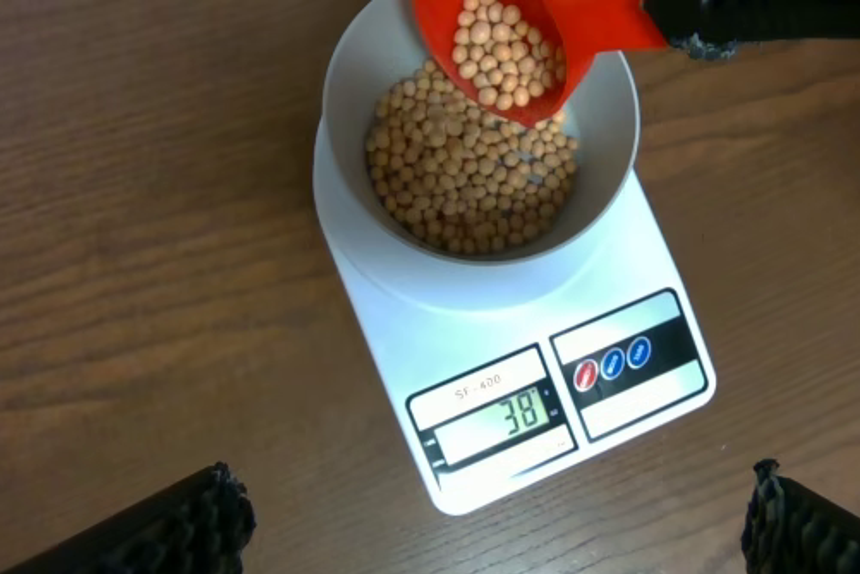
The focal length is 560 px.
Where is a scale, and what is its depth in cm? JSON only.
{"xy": [541, 351], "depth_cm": 26.5}
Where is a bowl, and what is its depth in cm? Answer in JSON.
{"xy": [381, 54], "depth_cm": 22.5}
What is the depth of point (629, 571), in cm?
28.0
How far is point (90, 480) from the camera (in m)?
0.26
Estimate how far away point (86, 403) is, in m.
0.26
